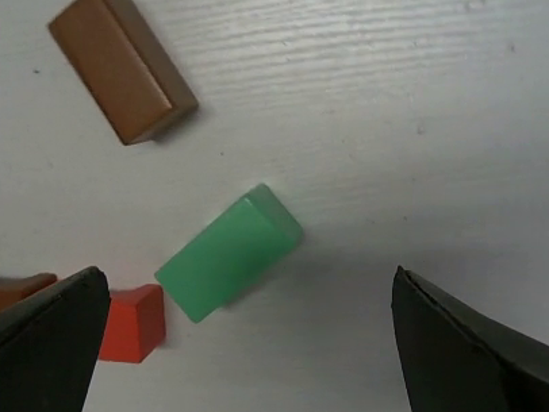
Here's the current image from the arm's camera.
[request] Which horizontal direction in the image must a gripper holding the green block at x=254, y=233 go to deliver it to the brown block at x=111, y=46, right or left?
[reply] Left.
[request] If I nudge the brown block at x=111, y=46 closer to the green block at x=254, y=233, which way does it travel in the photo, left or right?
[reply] Right.
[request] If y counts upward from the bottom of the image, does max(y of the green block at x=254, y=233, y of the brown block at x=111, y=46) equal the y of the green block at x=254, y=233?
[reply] No.
